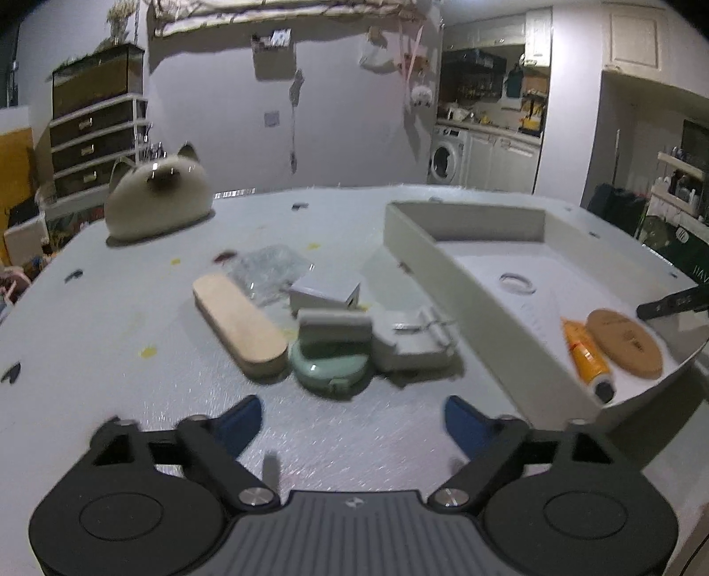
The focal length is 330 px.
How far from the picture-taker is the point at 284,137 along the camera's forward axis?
111.1 centimetres

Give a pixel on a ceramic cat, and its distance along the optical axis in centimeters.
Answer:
[157,195], 37.9 centimeters

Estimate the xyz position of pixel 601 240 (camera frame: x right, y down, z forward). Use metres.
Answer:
(0.521, -0.174, 0.537)

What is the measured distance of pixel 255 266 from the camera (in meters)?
0.310

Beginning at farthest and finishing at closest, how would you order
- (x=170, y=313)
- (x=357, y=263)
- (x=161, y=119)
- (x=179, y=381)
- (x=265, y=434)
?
(x=161, y=119) → (x=357, y=263) → (x=170, y=313) → (x=179, y=381) → (x=265, y=434)

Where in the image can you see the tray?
[443, 252]

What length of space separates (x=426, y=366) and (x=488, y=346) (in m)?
0.048

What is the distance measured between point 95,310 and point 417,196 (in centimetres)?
57.1

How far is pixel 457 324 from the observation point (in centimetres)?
26.3

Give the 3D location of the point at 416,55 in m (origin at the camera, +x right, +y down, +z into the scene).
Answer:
(0.252, -1.086, 0.997)

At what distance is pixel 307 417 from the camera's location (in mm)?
189

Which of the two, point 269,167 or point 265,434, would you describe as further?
point 269,167

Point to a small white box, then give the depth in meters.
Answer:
[326,294], 0.253 meters

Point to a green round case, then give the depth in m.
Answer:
(330, 370), 0.201 m

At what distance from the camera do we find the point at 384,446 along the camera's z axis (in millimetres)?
175

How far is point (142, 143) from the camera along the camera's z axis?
0.859 metres

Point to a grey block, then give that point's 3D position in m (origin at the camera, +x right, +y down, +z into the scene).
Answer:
[334, 329], at (-0.012, 0.004, 0.206)

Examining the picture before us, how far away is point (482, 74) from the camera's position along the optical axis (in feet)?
8.363

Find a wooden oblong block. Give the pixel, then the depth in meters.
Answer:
(239, 329), 0.228 meters

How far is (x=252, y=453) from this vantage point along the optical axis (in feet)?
0.542

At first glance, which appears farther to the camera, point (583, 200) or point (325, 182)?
point (583, 200)

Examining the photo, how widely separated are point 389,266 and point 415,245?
0.154ft

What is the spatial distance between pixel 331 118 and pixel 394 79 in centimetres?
31.3
